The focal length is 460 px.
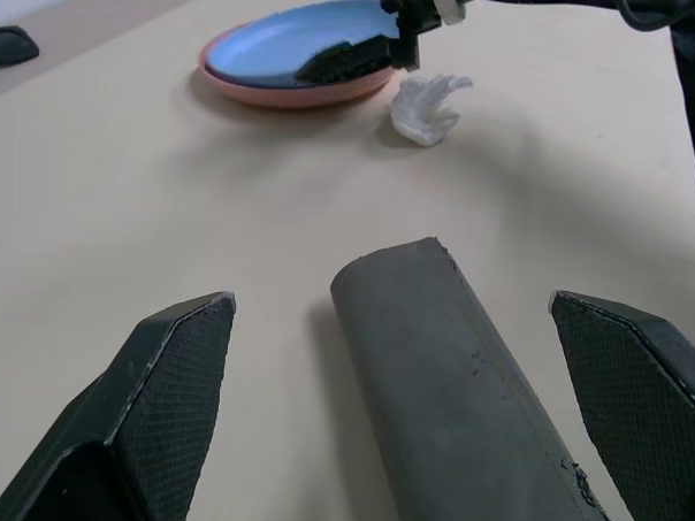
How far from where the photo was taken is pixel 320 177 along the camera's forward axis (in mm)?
317

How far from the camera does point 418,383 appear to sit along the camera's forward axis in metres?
0.162

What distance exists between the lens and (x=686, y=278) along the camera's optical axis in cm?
23.4

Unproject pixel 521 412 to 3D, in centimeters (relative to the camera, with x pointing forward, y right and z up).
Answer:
(14.8, 5.7, -5.0)

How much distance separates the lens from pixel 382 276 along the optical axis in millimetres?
199

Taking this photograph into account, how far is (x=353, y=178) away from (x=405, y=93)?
0.292ft

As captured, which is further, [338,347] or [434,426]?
[338,347]

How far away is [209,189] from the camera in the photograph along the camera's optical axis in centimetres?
31.3

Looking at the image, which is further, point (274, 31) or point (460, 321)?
point (274, 31)

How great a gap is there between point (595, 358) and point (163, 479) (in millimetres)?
76

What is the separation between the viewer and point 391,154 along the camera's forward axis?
1.091 ft

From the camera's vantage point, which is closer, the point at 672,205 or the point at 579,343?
the point at 579,343

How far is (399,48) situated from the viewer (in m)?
0.319

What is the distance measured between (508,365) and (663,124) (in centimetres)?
29.8

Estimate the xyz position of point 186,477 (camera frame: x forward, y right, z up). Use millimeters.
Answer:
(73, -26, -35)

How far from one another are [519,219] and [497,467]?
0.173 m

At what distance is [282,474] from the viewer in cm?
17.3

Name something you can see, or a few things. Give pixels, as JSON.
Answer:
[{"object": "pink plate", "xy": [285, 97]}]
